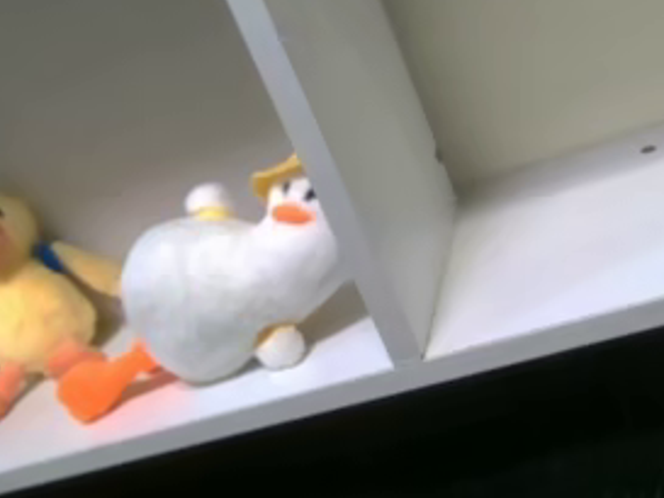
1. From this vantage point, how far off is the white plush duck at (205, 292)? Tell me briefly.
I'd estimate 34.4 cm.
